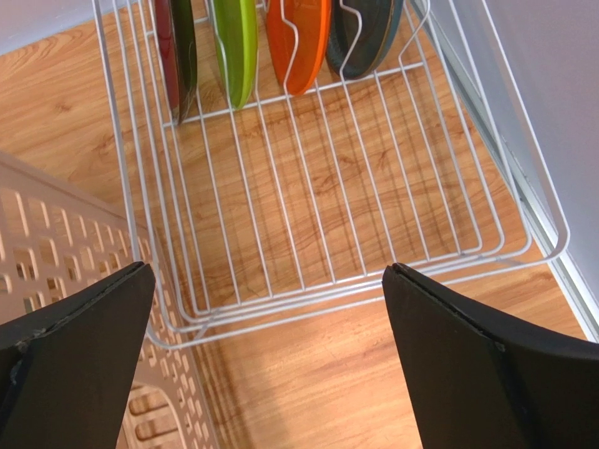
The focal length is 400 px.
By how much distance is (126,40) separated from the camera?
430mm

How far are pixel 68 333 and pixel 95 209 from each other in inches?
9.81

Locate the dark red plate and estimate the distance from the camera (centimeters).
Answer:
[176, 47], 30.4 centimeters

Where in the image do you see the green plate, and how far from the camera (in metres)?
(236, 42), 0.319 metres

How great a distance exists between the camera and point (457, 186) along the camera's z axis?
42.1 cm

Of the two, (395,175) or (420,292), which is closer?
(420,292)

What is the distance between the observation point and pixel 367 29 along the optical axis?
35.4 centimetres

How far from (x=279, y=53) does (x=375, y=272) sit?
238mm

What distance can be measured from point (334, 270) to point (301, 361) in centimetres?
9.3

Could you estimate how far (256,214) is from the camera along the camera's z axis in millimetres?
407

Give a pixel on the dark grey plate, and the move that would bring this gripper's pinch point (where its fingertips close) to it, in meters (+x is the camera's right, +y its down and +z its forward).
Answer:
[364,33], offset (0.070, -0.185, 0.208)

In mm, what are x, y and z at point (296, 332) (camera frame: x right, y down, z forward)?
(-4, 105, 392)

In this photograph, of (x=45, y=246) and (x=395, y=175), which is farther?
(x=395, y=175)

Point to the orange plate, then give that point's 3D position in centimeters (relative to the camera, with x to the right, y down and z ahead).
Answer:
(305, 38), at (0.5, -15.8, 34.0)

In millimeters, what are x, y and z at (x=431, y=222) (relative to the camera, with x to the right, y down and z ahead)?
(131, -2, 414)

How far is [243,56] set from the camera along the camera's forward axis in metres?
0.316

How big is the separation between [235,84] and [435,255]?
9.92 inches

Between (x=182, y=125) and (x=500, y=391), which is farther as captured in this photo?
(x=182, y=125)

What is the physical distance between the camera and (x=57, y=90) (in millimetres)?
418

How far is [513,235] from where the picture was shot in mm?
417

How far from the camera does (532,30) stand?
0.370 metres
